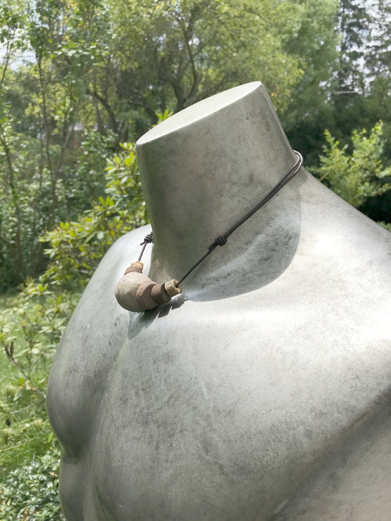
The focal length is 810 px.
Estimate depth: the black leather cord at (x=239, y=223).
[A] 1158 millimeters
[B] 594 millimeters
[B] 594 millimeters
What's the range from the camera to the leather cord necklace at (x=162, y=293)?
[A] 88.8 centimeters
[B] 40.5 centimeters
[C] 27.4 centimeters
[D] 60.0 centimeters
[D] 60.0 centimeters
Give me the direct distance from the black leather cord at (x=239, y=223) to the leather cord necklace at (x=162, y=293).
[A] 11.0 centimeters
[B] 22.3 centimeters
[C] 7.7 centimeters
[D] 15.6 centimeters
[C] 7.7 centimeters
